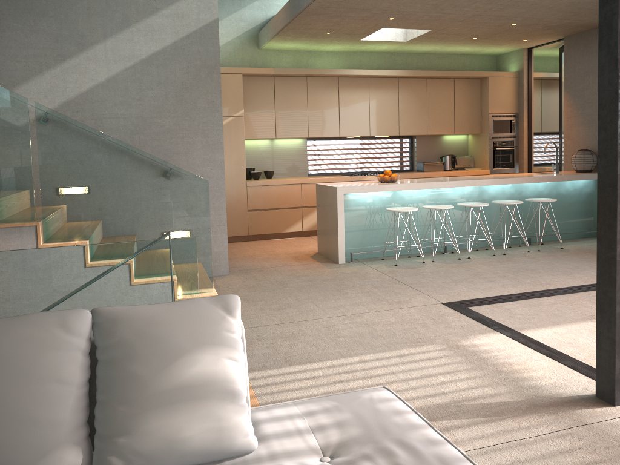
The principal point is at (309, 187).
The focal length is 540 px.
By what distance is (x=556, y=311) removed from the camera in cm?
432

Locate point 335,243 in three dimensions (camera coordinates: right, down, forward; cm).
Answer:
(30, 66, 633)

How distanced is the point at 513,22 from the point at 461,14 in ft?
3.25

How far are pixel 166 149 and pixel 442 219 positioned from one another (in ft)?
11.5

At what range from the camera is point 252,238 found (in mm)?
8073

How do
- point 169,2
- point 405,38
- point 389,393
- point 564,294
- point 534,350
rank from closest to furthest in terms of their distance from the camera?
point 389,393
point 534,350
point 564,294
point 169,2
point 405,38

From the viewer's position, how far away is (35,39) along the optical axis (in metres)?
5.18

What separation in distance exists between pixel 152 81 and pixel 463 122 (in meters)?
5.64

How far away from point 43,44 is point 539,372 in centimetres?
508

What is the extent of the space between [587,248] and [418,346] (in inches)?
164

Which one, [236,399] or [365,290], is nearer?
[236,399]

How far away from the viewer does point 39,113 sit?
159 inches

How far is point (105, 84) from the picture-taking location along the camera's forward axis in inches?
212

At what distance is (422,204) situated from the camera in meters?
6.71

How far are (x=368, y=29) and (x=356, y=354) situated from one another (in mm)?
5007

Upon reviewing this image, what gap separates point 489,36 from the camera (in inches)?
316

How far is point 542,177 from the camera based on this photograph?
701 centimetres

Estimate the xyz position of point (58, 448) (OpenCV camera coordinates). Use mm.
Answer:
(-714, 740, 1519)

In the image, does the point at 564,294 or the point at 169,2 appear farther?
the point at 169,2

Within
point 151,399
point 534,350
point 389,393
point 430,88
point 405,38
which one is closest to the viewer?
point 151,399

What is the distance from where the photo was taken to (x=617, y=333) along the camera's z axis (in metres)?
2.68

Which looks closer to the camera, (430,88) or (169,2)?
(169,2)

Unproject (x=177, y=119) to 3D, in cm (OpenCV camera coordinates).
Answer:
(-139, -71, 561)
